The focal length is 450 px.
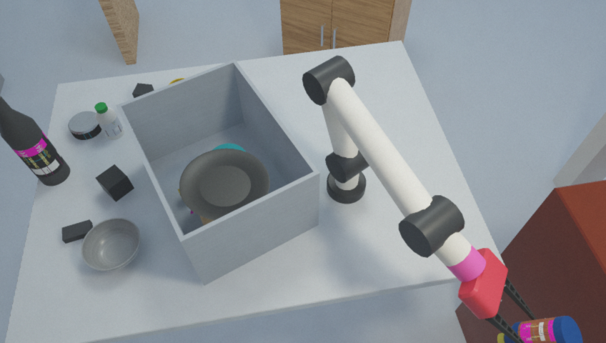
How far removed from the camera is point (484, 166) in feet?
6.877

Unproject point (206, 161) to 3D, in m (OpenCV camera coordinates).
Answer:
(-0.224, -0.024, 1.038)

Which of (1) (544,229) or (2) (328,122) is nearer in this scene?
(2) (328,122)

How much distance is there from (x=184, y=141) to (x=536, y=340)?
0.924 metres

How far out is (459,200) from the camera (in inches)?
44.08

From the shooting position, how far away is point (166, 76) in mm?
1396

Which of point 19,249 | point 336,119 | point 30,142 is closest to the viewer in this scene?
point 336,119

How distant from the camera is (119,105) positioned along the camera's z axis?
1024mm

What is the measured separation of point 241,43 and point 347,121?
1.940 meters

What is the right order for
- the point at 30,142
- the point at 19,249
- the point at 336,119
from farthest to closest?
the point at 19,249
the point at 30,142
the point at 336,119

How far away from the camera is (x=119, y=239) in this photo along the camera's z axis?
1.068m

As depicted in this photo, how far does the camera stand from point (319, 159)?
47.23 inches

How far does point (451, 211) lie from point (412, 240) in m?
0.082

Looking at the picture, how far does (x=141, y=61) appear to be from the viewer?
2.557m

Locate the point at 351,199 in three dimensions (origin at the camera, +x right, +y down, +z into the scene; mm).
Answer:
(118, 69, 1100)

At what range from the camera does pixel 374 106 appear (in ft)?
4.288

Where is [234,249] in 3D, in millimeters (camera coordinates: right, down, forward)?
(-146, 166, 953)

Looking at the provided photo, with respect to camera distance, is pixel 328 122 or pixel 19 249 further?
pixel 19 249

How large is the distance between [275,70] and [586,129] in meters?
1.696

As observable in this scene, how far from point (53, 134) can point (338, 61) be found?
86.0 cm

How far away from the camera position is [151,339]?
166.8 cm

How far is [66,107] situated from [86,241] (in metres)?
0.501
